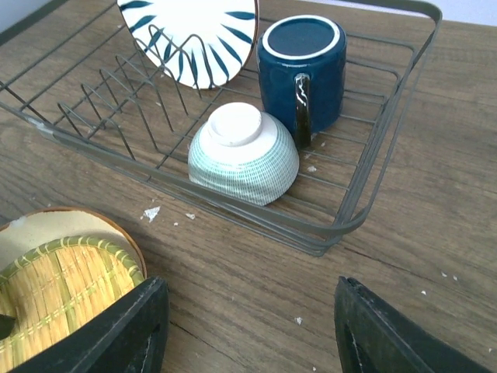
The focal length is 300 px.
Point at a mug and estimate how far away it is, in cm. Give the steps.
Location: (303, 48)
Edge pixels: (301, 15), (301, 148)
Apparent size = 148 - 15 = 133 px
True size: about 12.6 cm
Distance = focal length * true size / apparent size = 300 * 12.6 / 133 = 28.4 cm
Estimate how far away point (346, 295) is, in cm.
8.4
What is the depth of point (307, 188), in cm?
31.1
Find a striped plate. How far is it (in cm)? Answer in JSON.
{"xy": [223, 25], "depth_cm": 34.4}
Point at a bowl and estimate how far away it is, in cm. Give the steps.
Location: (242, 155)
Edge pixels: (195, 134), (298, 171)
Apparent size = sqrt((298 - 195)^2 + (171 - 134)^2) = 109 px
True size: about 10.2 cm
Distance = focal length * true size / apparent size = 300 * 10.2 / 109 = 28.1 cm
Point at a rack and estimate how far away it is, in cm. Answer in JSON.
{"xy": [132, 120], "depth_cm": 39.5}
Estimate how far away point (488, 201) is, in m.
0.282
